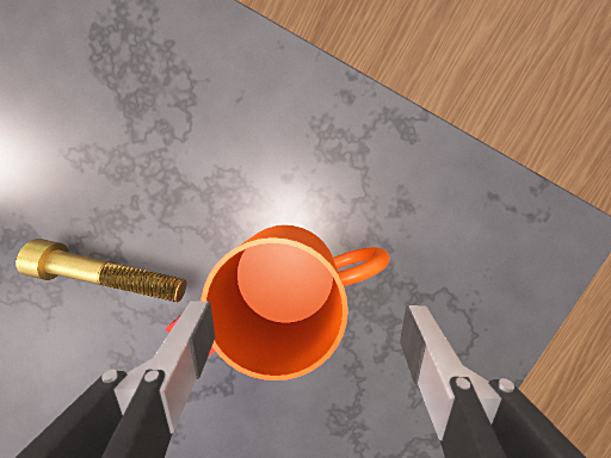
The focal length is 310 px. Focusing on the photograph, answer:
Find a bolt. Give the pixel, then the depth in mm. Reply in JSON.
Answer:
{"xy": [96, 271], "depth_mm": 242}

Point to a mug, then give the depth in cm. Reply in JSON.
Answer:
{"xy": [283, 301], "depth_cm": 26.3}

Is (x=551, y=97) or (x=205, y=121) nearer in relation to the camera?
(x=205, y=121)

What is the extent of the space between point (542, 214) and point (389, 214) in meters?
0.126

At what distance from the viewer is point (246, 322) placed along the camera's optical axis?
0.237m

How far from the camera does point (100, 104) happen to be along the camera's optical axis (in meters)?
0.253

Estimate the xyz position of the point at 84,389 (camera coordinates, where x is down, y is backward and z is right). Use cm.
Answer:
(14.5, -27.9, -20.0)

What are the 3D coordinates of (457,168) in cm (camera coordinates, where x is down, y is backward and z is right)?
(-4.9, -25.3, 12.5)

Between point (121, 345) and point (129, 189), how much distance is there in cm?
13.9

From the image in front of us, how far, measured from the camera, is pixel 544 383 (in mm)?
1051

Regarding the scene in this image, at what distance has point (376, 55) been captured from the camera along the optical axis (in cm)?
95.1

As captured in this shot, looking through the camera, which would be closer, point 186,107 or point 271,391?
point 186,107

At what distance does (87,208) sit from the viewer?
26.2 cm

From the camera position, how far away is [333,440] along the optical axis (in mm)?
280

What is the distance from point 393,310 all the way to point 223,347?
148mm

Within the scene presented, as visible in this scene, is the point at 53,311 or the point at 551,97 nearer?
the point at 53,311

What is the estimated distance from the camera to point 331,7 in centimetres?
93.9

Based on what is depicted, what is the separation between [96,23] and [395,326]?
0.350m

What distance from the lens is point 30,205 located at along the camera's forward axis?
10.33 inches
